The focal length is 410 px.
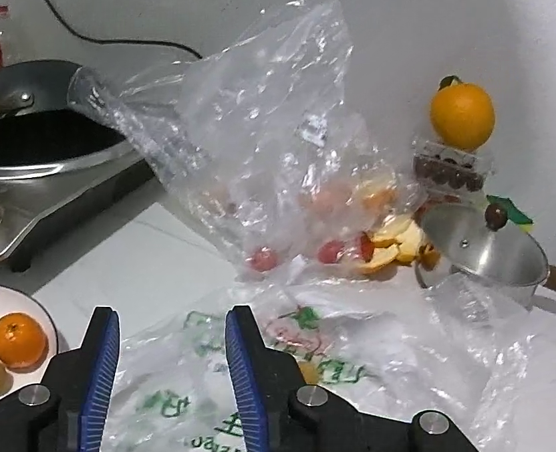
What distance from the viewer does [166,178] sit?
0.475 meters

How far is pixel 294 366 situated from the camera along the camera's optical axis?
0.095 meters

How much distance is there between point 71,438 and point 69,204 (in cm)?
36.8

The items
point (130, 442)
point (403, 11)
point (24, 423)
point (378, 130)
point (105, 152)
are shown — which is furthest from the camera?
point (378, 130)

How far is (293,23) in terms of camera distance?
0.373 m

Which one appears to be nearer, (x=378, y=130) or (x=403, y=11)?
(x=403, y=11)

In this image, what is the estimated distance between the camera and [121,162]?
1.473 feet

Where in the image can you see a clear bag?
(264, 132)

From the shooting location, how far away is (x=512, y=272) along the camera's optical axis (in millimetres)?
404

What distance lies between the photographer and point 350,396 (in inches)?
12.20

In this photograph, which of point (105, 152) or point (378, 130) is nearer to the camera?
point (105, 152)

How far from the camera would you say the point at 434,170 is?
1.834 ft

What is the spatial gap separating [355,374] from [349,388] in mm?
16

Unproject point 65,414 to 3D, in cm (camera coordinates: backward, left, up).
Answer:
(-6.6, 3.9, -3.8)

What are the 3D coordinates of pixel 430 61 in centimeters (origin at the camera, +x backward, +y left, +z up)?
(-58.8, -25.4, 24.9)

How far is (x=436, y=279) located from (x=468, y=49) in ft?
1.244

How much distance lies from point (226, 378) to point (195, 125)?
23.6cm

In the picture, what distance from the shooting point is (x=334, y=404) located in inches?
3.14
